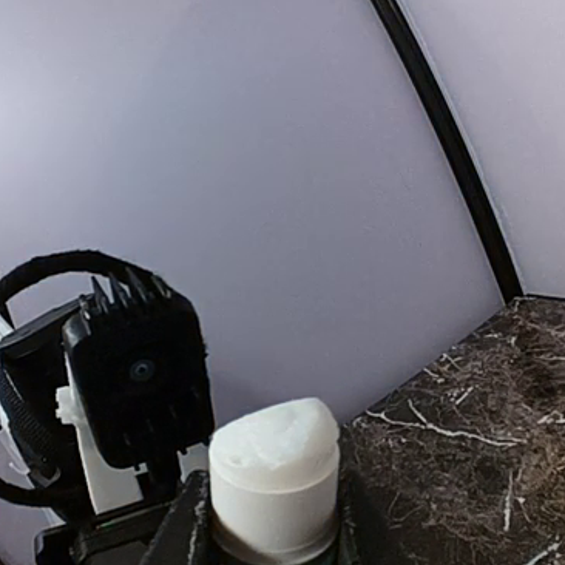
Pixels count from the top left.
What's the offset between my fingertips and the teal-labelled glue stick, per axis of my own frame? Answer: right: 0.0 centimetres, up: 2.6 centimetres and back: 1.2 centimetres
